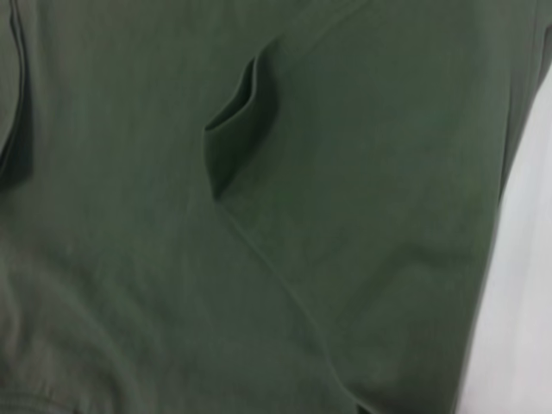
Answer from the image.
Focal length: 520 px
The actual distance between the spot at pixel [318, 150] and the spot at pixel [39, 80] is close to 20.3 cm.
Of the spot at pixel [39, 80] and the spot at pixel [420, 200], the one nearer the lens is the spot at pixel [420, 200].
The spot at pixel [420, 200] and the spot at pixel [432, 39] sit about 7.9 cm from each other.
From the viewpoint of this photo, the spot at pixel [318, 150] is 25.8 cm away.
